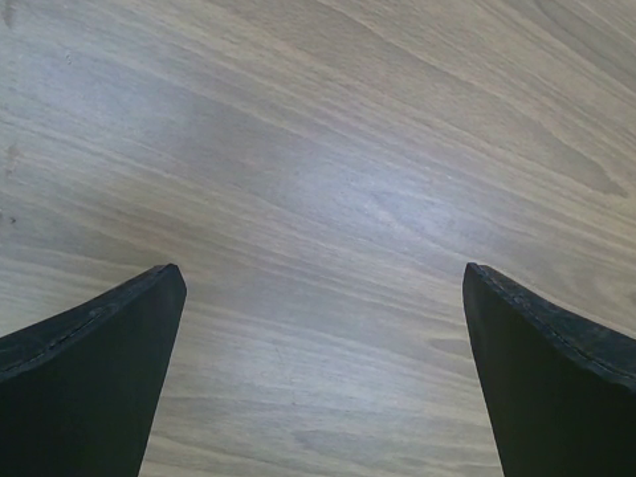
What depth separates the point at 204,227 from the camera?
0.821 ft

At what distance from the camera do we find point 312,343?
0.277m

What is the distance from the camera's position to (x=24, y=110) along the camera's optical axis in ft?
0.720

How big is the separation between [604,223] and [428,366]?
0.514ft

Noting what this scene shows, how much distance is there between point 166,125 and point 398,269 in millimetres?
142

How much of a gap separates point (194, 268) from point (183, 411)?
7.1cm

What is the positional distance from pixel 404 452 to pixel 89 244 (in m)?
0.208

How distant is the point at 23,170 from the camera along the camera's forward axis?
0.729 feet

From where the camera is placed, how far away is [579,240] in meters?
0.331

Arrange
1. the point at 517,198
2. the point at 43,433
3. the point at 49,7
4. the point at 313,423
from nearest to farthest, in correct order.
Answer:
the point at 43,433 → the point at 49,7 → the point at 313,423 → the point at 517,198

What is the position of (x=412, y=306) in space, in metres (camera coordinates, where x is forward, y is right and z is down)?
(0.295, 0.054, 0.039)

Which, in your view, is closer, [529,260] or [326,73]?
[326,73]

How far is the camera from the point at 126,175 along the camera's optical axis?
0.236 meters

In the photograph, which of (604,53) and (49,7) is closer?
(49,7)

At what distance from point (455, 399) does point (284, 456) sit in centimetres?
10.8

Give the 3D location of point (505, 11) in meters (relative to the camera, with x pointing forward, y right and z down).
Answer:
(0.291, 0.109, -0.133)

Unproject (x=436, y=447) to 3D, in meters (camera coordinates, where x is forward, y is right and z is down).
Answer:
(0.313, 0.072, 0.126)

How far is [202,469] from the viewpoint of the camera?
0.871 feet

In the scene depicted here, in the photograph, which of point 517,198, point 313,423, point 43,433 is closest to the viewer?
point 43,433

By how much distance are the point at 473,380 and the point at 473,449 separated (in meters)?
0.045

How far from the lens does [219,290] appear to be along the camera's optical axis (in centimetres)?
25.7

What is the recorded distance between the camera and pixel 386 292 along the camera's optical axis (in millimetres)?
288

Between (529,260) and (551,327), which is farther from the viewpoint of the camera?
(529,260)
